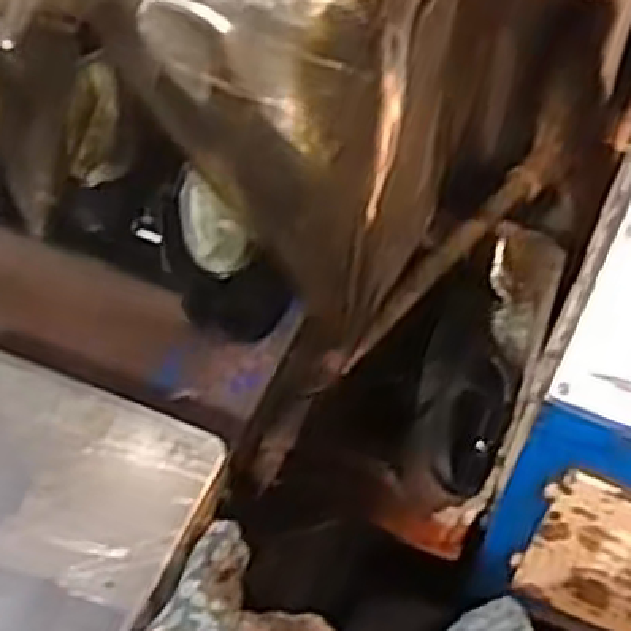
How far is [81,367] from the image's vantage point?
81.1 centimetres

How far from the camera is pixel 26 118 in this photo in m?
0.79

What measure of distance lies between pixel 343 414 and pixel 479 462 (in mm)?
152

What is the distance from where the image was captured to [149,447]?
69.0 cm

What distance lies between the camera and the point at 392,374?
45.31 inches

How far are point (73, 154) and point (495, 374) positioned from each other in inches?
19.38

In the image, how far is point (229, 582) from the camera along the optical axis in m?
0.67

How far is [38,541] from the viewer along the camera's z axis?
65.7cm

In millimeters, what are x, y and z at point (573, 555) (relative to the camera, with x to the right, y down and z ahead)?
(252, 235, 1026)

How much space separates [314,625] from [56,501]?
7.64 inches

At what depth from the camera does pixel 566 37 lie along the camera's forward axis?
60.39 inches

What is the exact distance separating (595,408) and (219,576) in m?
0.36

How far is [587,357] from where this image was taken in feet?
2.79

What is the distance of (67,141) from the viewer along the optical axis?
0.82 meters

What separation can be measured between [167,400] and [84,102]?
231 millimetres

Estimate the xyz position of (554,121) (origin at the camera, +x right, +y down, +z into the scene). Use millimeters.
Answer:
(300, -242, 1368)

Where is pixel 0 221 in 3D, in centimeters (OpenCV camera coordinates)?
(-25.9, -7.6, 89.1)
